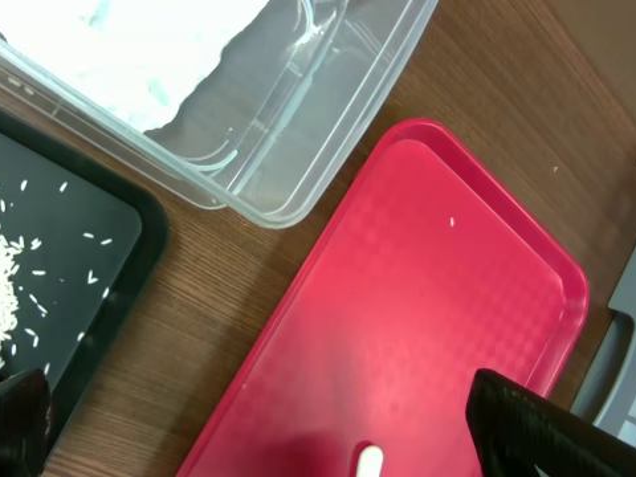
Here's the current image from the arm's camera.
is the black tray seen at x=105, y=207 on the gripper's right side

No

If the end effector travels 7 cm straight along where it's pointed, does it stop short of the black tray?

Yes

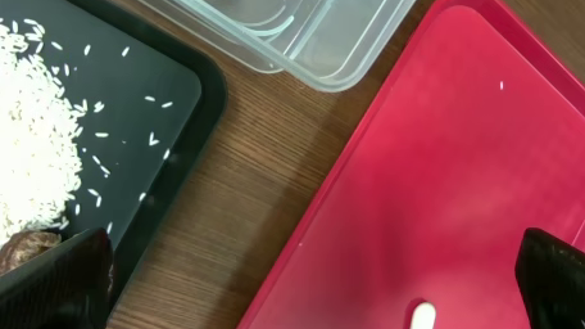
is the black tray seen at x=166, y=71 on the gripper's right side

No

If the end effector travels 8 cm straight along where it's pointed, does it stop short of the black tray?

Yes

